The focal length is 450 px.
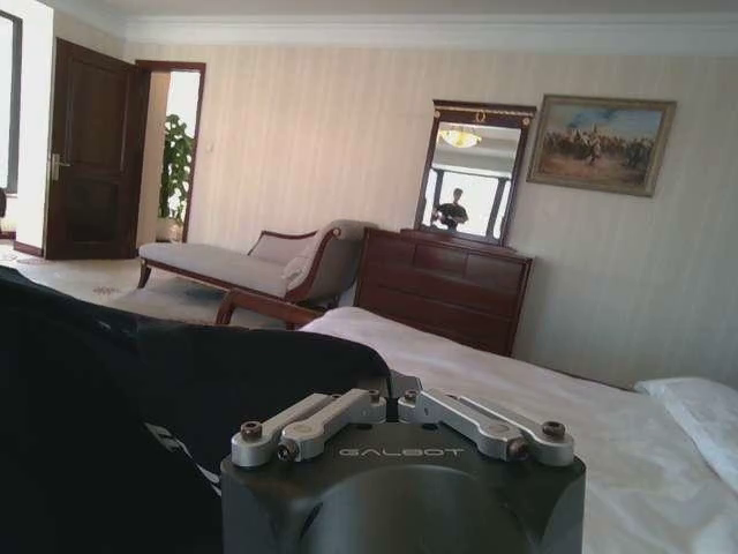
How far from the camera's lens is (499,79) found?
126.03 inches

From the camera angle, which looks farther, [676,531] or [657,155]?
[657,155]

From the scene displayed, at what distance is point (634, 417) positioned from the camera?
1.14 m

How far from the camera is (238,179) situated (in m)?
4.18

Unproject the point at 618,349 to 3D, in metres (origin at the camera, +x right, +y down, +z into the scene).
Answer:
(1.734, 0.469, 3.032)

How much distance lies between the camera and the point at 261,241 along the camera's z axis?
401.6 cm

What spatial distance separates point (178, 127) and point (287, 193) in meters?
1.74

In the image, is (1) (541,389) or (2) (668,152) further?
(2) (668,152)

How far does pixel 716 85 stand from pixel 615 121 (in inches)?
21.83

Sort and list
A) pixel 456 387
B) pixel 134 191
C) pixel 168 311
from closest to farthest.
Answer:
pixel 456 387, pixel 168 311, pixel 134 191

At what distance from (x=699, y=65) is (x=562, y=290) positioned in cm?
158.9

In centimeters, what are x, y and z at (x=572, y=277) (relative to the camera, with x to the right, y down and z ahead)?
(145.7, -1.5, 311.8)

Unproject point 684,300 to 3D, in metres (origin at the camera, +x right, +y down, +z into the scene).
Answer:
(2.060, 0.134, 2.858)

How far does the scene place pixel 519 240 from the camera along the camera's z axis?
127.58 inches

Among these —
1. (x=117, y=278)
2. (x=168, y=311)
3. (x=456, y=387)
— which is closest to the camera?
(x=456, y=387)

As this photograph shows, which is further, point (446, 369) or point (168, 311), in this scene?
point (168, 311)

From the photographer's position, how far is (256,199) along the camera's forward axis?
411.9 centimetres

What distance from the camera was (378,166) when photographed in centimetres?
361.9

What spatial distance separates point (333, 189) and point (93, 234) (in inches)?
101.31

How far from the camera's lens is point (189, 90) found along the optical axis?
4587mm

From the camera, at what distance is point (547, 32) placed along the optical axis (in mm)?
3051

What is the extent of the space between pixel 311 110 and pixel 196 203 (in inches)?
58.94

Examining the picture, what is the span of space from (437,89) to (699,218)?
1.96 metres
